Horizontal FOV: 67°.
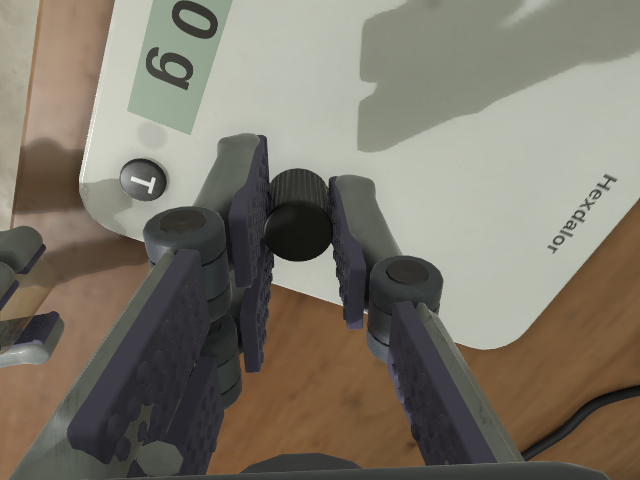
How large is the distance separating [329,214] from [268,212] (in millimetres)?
17

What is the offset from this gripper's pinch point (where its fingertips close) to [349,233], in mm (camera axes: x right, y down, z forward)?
(12, 0, -18)

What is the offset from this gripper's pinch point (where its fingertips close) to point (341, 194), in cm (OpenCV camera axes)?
(1.1, -1.0, -0.1)

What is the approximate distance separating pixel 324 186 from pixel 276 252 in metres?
0.025

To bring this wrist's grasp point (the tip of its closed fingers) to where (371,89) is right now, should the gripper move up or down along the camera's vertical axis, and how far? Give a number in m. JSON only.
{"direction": "up", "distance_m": 0.054}

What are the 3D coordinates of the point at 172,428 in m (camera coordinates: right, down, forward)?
(-0.026, 0.033, 0.084)

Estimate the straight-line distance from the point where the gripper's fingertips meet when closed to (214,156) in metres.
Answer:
0.074

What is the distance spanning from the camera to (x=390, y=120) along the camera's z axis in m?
0.185

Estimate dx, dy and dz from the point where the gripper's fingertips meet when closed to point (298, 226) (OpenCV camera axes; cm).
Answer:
(0.0, -0.2, -0.1)

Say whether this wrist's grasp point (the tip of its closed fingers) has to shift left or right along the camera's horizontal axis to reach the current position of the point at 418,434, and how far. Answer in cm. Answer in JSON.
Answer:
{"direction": "right", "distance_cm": 2.3}

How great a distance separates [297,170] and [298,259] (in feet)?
0.090

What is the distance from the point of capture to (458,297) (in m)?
0.232

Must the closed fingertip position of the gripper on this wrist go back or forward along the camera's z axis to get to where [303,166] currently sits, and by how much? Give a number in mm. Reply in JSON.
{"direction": "forward", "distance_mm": 61}

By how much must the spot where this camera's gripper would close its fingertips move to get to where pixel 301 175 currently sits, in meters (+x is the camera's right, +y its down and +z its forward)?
(0.000, -0.017, 0.009)

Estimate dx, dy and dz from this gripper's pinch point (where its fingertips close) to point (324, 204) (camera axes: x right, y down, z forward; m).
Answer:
(0.007, -0.008, 0.000)

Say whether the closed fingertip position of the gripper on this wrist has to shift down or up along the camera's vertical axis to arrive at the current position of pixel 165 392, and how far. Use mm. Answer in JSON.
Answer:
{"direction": "down", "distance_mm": 25}

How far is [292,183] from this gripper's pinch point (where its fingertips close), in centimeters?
1.5

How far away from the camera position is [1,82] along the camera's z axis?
100.9cm

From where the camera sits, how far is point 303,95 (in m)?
0.179

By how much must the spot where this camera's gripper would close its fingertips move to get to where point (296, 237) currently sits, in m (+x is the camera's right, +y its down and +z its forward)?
(-0.001, 0.001, 0.001)
